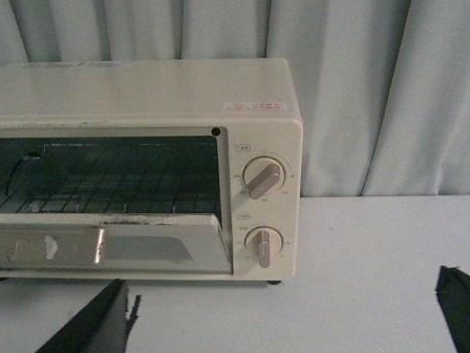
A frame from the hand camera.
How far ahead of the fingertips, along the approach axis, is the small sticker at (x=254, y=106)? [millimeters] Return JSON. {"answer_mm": 259}
